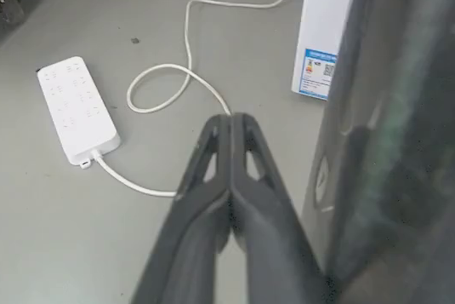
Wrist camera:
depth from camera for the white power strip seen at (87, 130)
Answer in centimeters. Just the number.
72.9
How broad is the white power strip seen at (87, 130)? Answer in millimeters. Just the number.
93
